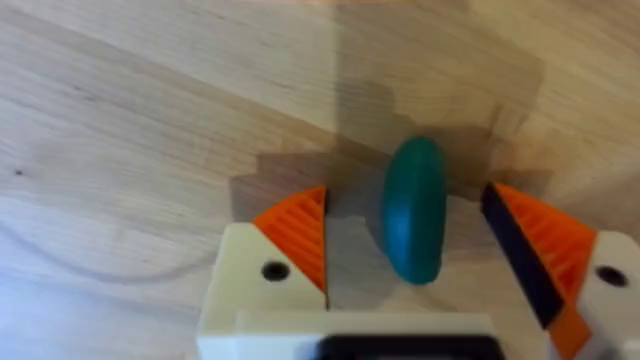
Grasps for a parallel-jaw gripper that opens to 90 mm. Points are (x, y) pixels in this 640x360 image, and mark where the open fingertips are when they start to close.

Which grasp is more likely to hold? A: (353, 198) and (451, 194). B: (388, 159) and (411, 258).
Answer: A

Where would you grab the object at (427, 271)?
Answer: [[355, 209], [446, 201]]

